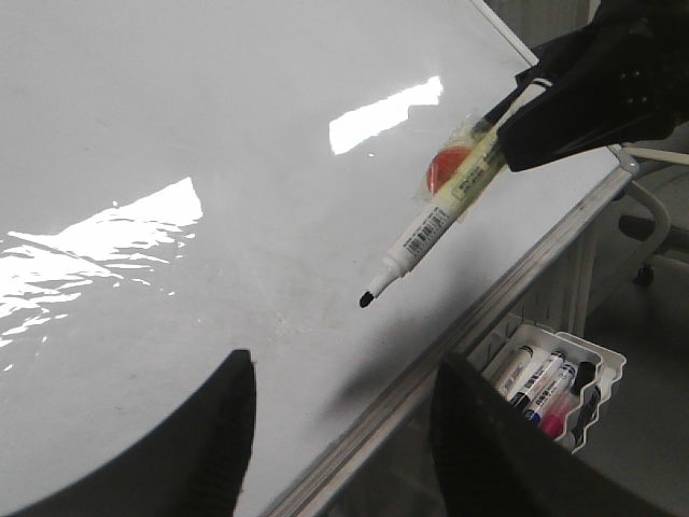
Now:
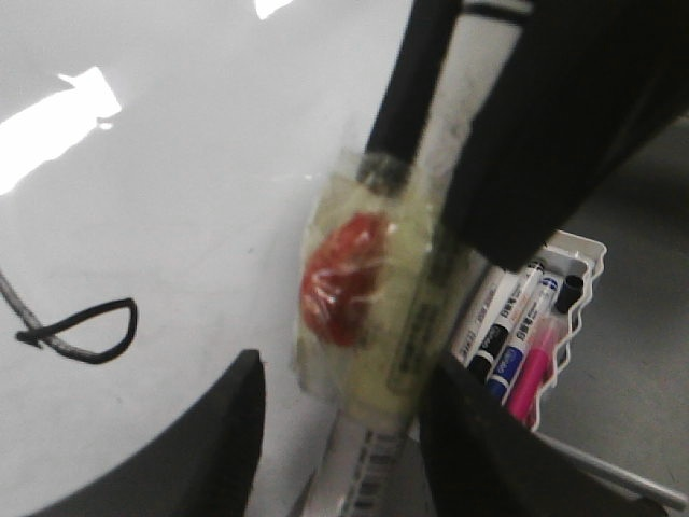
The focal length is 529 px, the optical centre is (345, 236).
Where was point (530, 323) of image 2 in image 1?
[548, 395]
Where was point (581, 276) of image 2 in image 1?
[595, 364]
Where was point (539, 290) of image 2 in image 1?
[560, 373]
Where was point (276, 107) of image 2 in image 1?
[376, 186]
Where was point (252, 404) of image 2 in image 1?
on the gripper
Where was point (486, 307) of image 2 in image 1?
[512, 379]
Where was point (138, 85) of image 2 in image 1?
[302, 162]
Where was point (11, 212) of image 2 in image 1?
[236, 214]
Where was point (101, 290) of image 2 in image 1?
[275, 263]
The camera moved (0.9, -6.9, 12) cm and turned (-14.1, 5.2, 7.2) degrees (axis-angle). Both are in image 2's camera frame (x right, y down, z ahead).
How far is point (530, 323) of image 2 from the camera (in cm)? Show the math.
Same point in image 1: (548, 395)
Lens distortion: small
With the camera's turn undone = (548, 395) rotated by (14.1, -5.2, -7.2) degrees = (498, 236)
Parallax in y = 236 - 323 = -87 px
Pixels from centre = 236 - 236 = 0 px
Depth = (focal length * move down - pixels from centre * move ahead) / parallax = (529 * (-6.9) - 0 * 12) / (-87) = (-3650.1 - 0) / (-87) = -3650.1 / (-87) = 42.0 cm
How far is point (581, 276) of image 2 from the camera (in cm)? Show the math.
Same point in image 1: (595, 364)
Lens distortion: small
With the camera's turn undone = (595, 364) rotated by (14.1, -5.2, -7.2) degrees = (539, 202)
Parallax in y = 202 - 276 = -74 px
Pixels from centre = 202 - 236 = -34 px
Depth = (focal length * move down - pixels from centre * move ahead) / parallax = (529 * (-6.9) - (-34) * 12) / (-74) = (-3650.1 - (-408)) / (-74) = -3242.1 / (-74) = 43.8 cm
